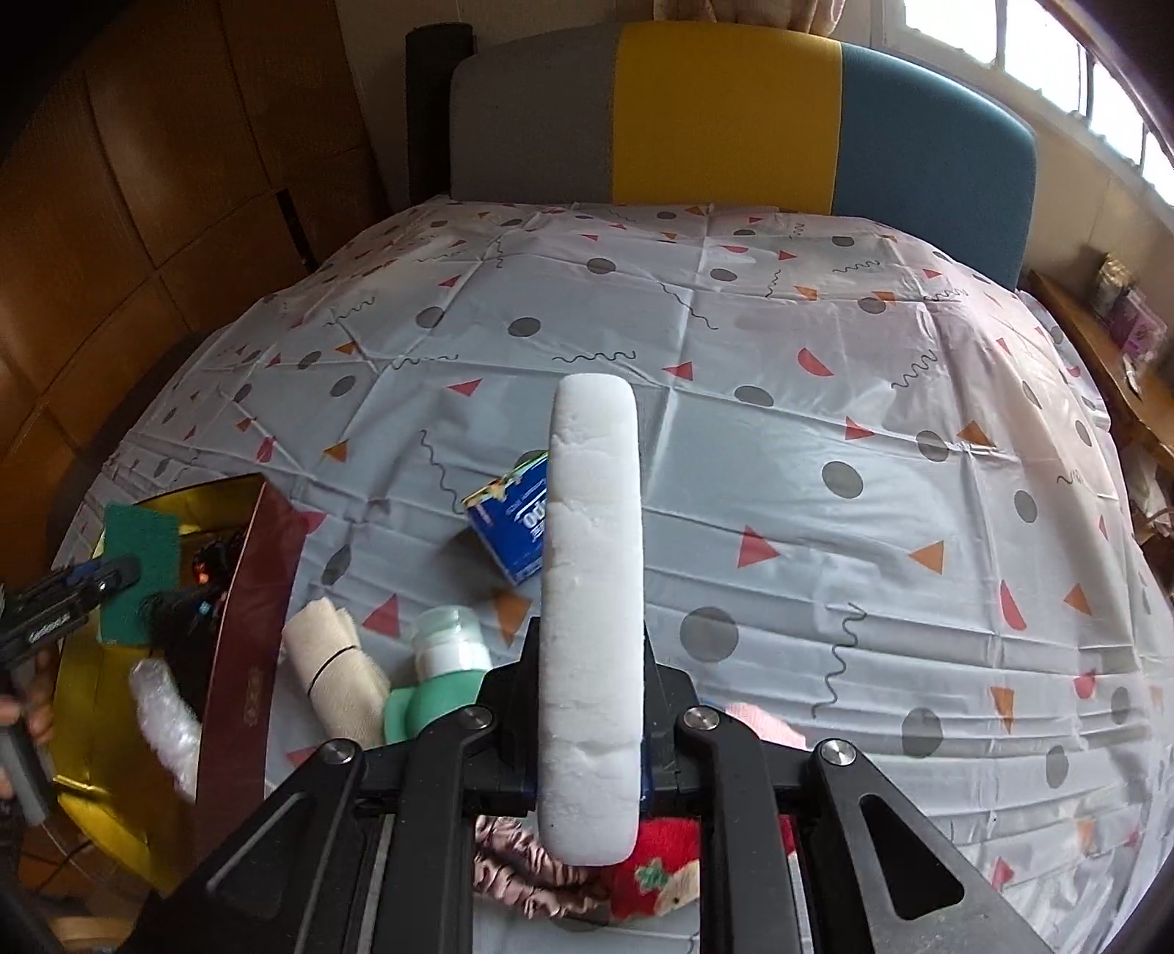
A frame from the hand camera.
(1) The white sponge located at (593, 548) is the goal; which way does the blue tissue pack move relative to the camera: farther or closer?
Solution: closer
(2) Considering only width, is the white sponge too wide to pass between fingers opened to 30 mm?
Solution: nope
